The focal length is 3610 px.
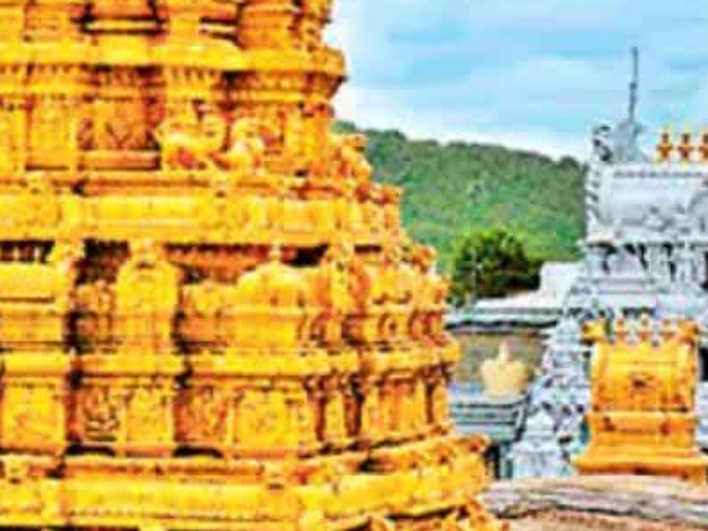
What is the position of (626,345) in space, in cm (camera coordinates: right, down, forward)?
(309, 91, 4097)

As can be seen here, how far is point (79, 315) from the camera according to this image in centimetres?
2358

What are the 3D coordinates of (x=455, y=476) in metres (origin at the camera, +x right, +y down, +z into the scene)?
(0.70, 1.46, 24.98)

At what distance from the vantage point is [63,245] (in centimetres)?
2369

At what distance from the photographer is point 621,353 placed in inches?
1584

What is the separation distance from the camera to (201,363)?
2337 centimetres

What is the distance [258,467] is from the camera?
23.2 metres

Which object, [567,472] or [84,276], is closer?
[84,276]

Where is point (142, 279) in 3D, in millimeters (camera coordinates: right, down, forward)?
(-1373, 92, 23396)

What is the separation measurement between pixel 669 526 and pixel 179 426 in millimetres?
13075

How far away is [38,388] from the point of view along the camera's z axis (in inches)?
923

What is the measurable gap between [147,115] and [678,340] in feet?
55.6

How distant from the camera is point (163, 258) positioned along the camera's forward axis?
23610 mm

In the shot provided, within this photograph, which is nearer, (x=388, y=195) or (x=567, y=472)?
(x=388, y=195)

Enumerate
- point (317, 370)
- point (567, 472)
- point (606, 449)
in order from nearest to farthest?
point (317, 370), point (606, 449), point (567, 472)

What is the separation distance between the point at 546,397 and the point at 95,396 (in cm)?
3486

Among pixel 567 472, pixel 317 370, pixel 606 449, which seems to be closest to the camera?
pixel 317 370

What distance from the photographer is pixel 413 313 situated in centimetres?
2501

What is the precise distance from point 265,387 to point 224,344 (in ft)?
1.35

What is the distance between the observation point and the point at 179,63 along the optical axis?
79.6 feet

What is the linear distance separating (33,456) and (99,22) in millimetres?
3087

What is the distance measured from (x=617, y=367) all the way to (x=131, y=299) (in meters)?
17.3

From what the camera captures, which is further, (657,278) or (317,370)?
(657,278)
